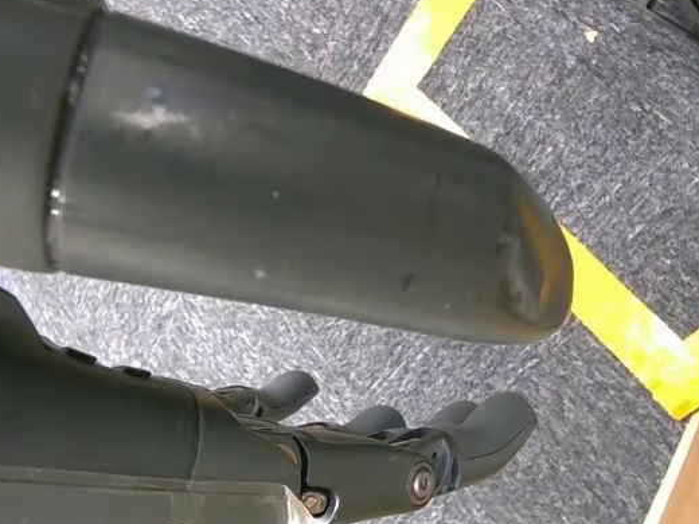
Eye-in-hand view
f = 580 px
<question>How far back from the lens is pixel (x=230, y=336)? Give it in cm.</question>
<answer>102.9 cm</answer>
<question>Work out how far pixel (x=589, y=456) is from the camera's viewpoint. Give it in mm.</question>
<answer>653 mm</answer>
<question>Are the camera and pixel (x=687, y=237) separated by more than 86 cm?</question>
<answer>nope</answer>
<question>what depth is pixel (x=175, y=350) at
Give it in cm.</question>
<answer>115.3 cm</answer>
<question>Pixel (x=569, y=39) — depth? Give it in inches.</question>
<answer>23.7 in</answer>
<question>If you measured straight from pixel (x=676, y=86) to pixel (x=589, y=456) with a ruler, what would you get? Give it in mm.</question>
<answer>411 mm</answer>
